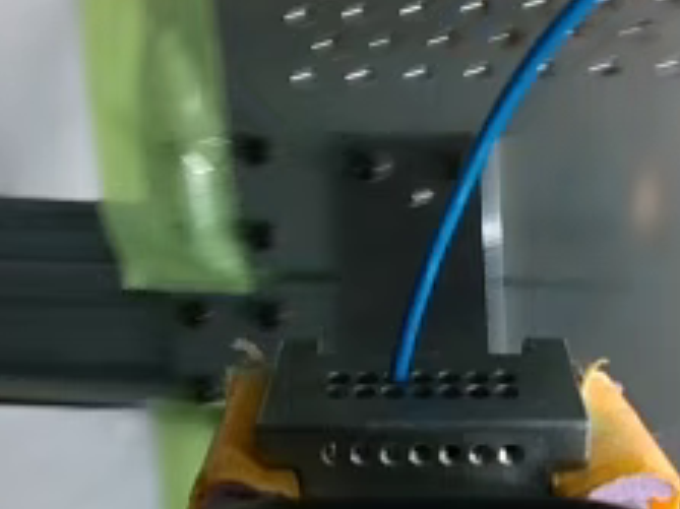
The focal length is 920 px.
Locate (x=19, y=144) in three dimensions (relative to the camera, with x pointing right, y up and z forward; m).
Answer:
(-0.118, 0.040, 0.351)

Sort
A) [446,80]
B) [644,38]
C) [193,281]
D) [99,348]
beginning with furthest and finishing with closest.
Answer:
[99,348]
[193,281]
[446,80]
[644,38]

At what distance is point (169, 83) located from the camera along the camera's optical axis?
1.074 ft

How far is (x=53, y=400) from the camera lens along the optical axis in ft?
1.230

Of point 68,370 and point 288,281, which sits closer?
point 288,281

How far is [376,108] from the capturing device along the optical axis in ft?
1.005

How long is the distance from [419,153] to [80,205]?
13.4 centimetres

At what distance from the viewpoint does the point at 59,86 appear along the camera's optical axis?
1.121 ft

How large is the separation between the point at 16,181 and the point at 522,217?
0.619 ft

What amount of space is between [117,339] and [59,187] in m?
0.061

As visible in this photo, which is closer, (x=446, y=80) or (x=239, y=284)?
(x=446, y=80)

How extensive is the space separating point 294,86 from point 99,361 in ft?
0.444

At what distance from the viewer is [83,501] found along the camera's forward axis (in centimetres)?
37.8

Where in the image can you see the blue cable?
[483, 147]

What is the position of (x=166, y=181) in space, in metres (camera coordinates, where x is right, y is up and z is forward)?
(-0.061, 0.026, 0.332)

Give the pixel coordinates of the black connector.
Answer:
(422, 416)

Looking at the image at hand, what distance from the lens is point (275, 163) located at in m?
0.322

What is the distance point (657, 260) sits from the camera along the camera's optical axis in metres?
0.288

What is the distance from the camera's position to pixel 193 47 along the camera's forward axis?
32.4 centimetres
